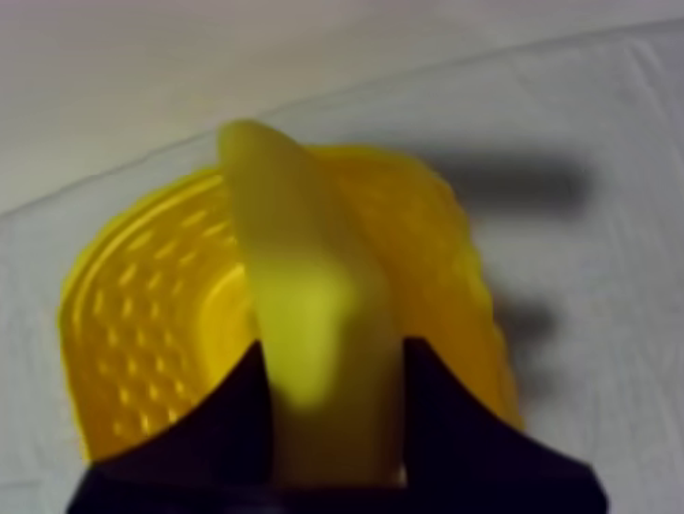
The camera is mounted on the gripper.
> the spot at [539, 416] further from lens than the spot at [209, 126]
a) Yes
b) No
b
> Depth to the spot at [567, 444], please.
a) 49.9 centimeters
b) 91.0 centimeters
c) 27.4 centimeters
c
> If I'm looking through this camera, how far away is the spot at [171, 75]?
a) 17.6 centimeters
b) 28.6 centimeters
b
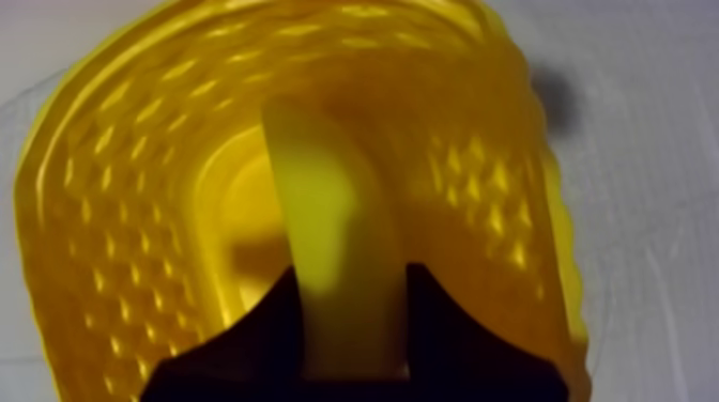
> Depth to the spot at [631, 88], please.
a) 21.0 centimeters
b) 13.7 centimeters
a
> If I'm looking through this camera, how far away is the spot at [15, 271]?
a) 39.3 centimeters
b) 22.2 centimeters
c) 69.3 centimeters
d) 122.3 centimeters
b
